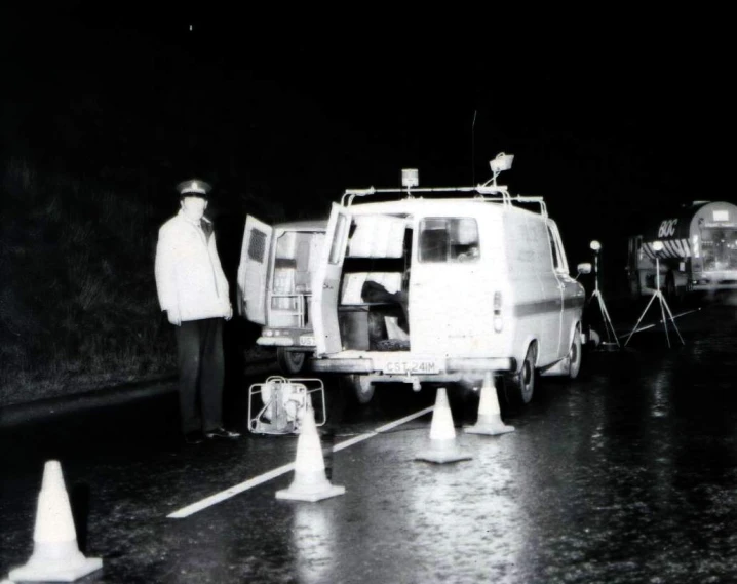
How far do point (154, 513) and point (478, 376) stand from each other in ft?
14.6

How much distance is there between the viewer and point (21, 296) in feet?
50.4

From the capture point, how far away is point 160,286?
30.9 ft

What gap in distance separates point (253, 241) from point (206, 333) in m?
4.08

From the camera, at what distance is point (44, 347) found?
14.5m

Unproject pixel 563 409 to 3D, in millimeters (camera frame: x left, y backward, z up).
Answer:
(-1950, -11297, -1173)

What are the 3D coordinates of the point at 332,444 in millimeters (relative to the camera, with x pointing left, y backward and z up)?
(300, -9289, -1261)

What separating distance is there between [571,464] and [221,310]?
3163mm

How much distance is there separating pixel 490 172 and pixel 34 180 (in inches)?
1422

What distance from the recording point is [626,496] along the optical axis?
720 centimetres

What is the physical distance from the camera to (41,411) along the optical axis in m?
11.9

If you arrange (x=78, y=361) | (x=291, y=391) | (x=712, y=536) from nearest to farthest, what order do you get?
(x=712, y=536)
(x=291, y=391)
(x=78, y=361)

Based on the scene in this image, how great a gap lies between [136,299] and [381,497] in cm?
1113

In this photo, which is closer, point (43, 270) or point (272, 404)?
point (272, 404)

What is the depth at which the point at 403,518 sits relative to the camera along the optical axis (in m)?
6.61

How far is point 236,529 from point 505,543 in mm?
1534

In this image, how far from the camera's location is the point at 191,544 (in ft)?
20.0

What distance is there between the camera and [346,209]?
10938mm

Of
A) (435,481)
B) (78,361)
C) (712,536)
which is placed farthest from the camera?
(78,361)

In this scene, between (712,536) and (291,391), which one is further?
(291,391)

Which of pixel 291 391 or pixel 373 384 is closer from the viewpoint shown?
pixel 291 391

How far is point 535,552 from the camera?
19.1ft

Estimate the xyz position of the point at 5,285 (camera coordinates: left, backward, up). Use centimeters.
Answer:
(495, -1536, 8)
